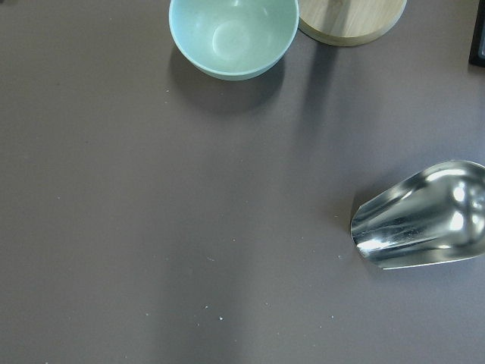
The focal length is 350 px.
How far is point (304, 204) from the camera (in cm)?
38.9
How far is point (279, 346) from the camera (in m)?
0.37
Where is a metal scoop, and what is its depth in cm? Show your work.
Location: (427, 221)
Edges: (414, 175), (426, 265)
Apparent size = √((426 - 414)² + (265 - 175)²) = 91 px
Real size ≈ 9.2 cm
Distance from the camera = focal length · real size / apparent size = 350 · 9.2 / 91 = 35.4 cm
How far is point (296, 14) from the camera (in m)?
0.36
